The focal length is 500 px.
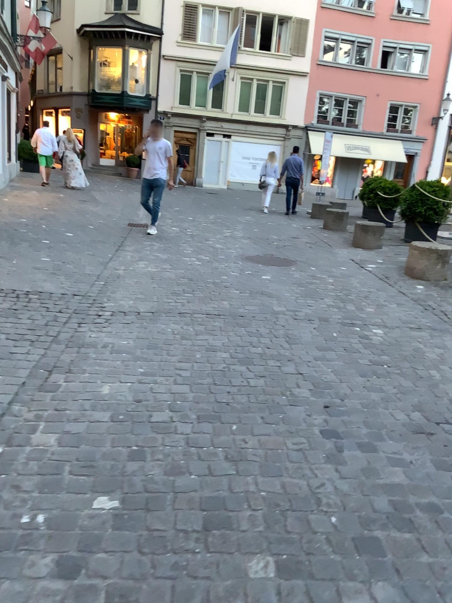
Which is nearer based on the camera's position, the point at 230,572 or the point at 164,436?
the point at 230,572

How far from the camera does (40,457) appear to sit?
204cm

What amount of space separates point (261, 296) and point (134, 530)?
3.14m

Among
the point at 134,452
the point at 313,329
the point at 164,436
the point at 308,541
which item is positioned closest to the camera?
the point at 308,541

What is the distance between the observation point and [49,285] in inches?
175

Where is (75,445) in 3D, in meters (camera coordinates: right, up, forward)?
(-0.64, -0.64, 2.12)

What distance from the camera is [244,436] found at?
2.29 meters

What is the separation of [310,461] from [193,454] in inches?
19.8

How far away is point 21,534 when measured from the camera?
1.62 metres

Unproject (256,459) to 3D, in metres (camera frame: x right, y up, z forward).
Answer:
(0.13, -0.70, 2.11)

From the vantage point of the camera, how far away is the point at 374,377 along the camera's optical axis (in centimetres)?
309

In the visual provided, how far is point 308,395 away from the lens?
2746mm

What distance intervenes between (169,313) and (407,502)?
2462 mm

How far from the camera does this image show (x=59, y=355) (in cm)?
304

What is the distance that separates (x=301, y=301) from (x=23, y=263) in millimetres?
2741

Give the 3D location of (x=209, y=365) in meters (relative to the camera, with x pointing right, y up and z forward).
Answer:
(-0.10, -0.43, 3.05)

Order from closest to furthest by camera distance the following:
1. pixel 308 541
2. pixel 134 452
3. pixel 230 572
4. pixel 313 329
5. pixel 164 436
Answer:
pixel 230 572, pixel 308 541, pixel 134 452, pixel 164 436, pixel 313 329

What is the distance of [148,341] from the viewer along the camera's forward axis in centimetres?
338

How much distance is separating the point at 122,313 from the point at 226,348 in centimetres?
103

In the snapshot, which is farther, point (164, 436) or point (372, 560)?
point (164, 436)

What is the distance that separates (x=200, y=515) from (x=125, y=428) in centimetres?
66

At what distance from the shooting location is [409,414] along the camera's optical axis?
8.68 ft

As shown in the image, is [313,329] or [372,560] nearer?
[372,560]
